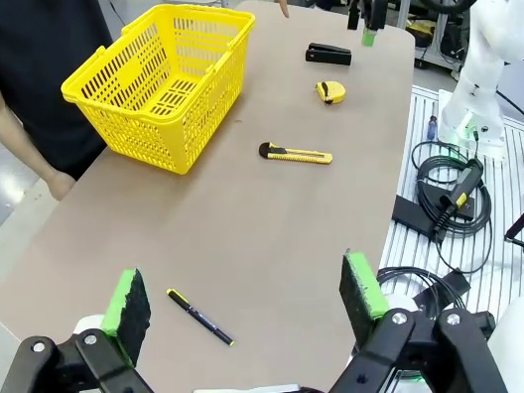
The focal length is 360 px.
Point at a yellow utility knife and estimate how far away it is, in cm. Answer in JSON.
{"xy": [268, 150], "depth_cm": 70.1}
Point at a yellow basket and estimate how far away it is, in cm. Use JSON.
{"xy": [156, 92], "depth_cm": 84.3}
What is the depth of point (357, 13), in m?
0.647
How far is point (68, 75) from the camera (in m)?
0.748
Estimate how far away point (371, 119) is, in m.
0.743
